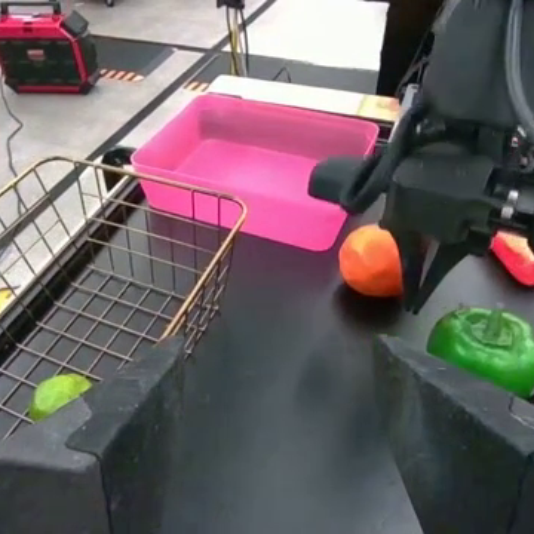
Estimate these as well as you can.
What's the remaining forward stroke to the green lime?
22.6 cm.

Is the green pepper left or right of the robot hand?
Right.

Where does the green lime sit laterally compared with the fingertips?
Left 14.8 cm.

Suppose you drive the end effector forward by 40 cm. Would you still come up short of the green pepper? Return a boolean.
False

